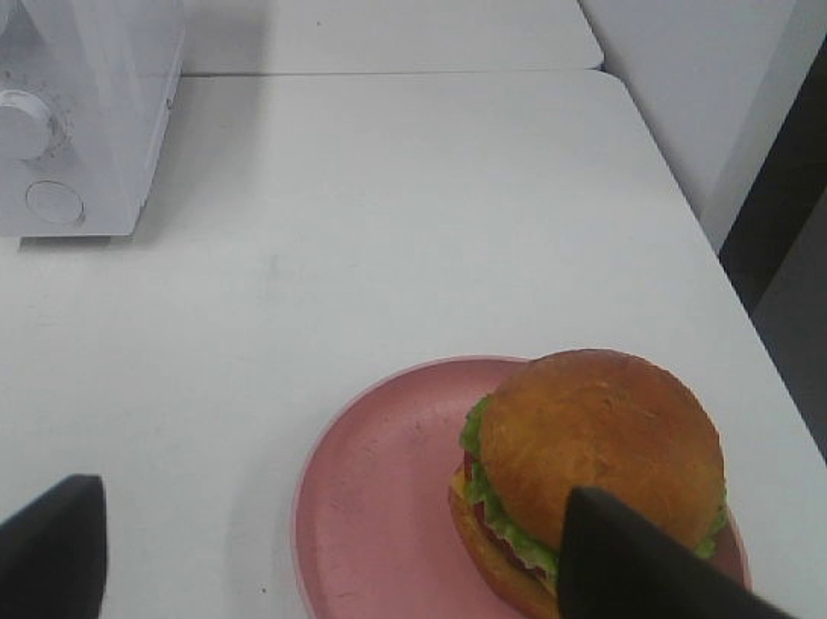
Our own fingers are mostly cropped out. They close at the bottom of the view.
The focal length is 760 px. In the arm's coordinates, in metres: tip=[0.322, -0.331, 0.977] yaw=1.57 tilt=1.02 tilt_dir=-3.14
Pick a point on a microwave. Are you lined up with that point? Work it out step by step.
Microwave: at (40, 106)
Going straight down, the gripper lands: below the image
Error right in the image ≈ -0.174 m
Error up in the image ≈ 0.337 m
Image right, in the arm's axes = (cos(yaw), sin(yaw)) = (cos(1.57), sin(1.57)) = (0.001, 1.000)
Image up, in the arm's axes = (-sin(yaw), cos(yaw)) = (-1.000, 0.001)
Move = error right * image right + error up * image up = -0.174 * (0.001, 1.000) + 0.337 * (-1.000, 0.001) = (-0.337, -0.174) m
Goal = tip + move = (0.322, -0.331) + (-0.337, -0.174) = (-0.015, -0.505) m
Distance to move = sqrt((-0.337)^2 + (-0.174)^2) = 0.379 m
Lined up (within 0.02 m)? 0.379 >= 0.02, so no
